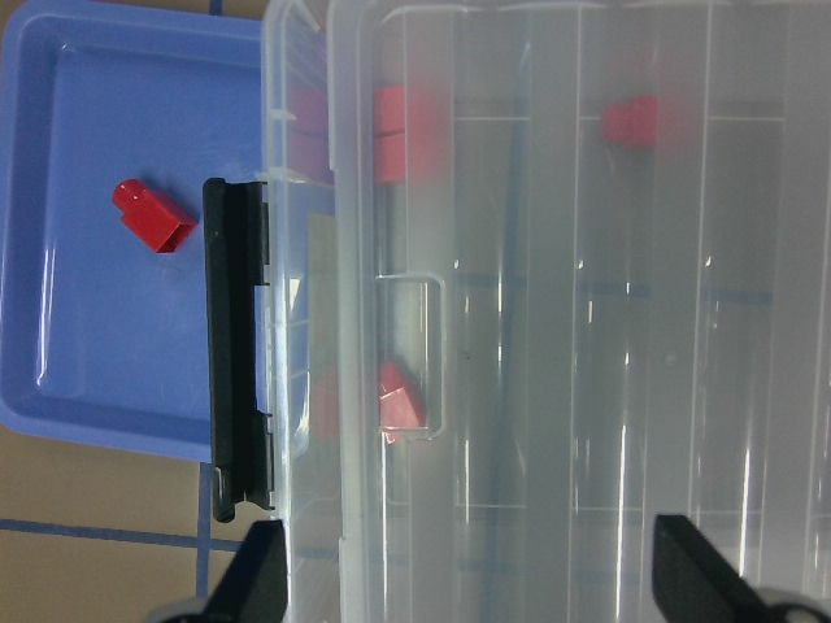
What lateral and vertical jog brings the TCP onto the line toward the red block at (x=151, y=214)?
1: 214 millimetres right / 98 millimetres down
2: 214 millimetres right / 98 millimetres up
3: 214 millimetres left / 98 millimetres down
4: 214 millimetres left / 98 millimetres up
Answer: 4
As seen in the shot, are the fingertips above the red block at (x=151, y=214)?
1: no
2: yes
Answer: 1
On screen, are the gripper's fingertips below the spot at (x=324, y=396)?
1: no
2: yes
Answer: 2
